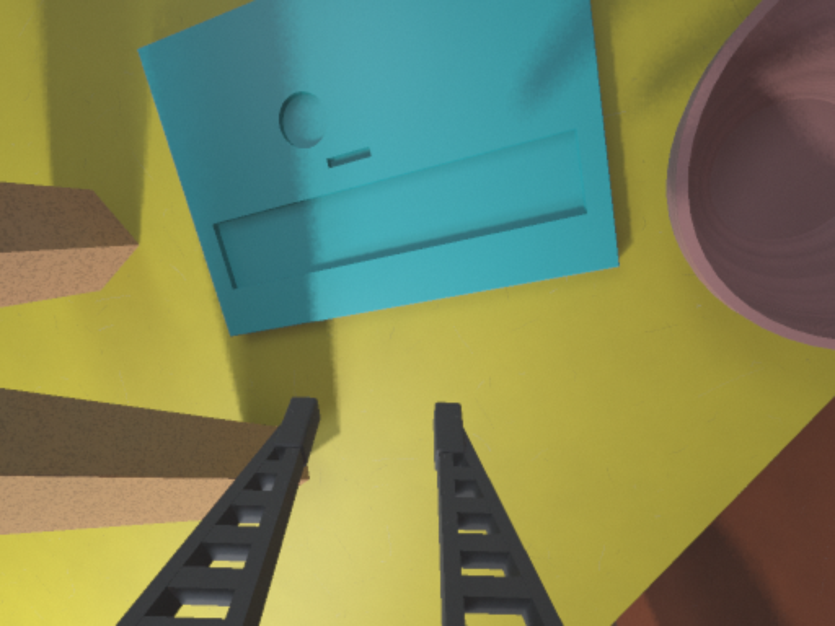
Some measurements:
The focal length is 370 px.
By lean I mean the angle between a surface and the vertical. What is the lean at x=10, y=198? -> 0°
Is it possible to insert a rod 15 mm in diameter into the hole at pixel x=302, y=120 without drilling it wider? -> yes
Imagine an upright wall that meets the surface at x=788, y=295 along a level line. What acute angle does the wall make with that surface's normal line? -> 55°
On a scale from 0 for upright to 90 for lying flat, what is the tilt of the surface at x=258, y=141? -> 90°
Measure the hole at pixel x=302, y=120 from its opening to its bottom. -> 4 mm
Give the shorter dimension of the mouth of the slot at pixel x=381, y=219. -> 37 mm
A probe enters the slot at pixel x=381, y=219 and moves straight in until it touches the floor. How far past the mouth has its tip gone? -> 4 mm
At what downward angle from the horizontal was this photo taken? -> 73°
